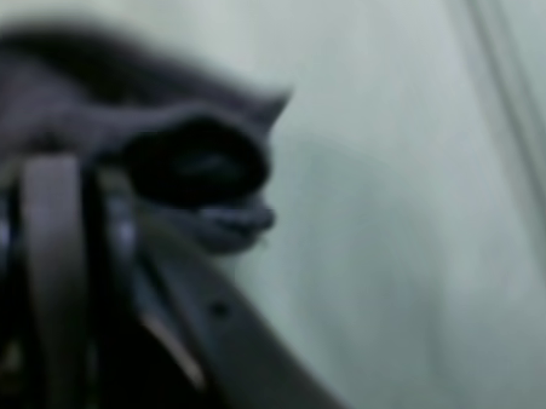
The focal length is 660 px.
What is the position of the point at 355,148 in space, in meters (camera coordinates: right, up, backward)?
(0.026, 0.019, -0.250)

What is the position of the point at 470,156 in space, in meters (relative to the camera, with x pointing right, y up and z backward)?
(0.062, 0.015, -0.249)

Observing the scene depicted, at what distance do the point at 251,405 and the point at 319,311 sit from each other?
0.536 ft

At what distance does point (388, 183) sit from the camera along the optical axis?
0.804 ft

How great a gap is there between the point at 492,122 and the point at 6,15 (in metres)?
0.19

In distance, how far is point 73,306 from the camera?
9.6 cm

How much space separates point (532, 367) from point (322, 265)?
6.7 centimetres

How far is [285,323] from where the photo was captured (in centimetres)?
22.7

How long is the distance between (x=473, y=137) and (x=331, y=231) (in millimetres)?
57

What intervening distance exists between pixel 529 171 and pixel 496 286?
0.04 meters

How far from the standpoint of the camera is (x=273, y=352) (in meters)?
0.08

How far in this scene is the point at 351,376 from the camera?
0.22 metres

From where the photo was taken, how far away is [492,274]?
9.25 inches

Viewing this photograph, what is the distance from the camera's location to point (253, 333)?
80mm

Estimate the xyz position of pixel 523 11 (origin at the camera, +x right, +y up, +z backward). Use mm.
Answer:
(83, 66, -271)

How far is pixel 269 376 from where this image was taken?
73 millimetres

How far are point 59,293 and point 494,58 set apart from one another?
207 mm

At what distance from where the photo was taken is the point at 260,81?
25.9 centimetres
